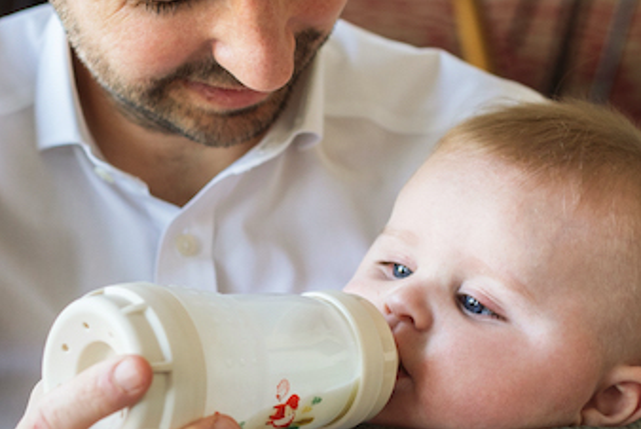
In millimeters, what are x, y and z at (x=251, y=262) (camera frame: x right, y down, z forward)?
(-65, 45, 1178)

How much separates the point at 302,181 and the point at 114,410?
536mm

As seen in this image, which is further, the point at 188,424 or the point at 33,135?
the point at 33,135

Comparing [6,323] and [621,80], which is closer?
[6,323]

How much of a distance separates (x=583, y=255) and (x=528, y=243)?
0.15 feet

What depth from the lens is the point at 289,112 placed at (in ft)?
3.99

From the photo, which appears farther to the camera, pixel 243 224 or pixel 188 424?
pixel 243 224

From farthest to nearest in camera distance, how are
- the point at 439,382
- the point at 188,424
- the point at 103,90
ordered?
the point at 103,90
the point at 439,382
the point at 188,424

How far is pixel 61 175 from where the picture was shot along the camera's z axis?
1.18 m

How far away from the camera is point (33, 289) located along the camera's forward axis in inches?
44.4

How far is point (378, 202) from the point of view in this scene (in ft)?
4.16

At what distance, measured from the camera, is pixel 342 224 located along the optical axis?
1.23 meters

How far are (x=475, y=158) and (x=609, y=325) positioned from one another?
0.18 meters

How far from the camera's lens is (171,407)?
2.46ft

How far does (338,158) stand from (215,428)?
21.9 inches

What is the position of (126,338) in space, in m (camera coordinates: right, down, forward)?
(-0.12, 0.07, 0.74)

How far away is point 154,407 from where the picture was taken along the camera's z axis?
0.75 m

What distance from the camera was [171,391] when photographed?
0.75m

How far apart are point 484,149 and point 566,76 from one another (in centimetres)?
312

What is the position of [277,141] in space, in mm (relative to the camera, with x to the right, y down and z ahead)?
(-41, -69, 1191)

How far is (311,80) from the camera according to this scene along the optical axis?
1216 mm

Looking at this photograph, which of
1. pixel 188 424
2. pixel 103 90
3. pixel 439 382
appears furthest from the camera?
pixel 103 90

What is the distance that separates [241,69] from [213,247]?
0.23 meters
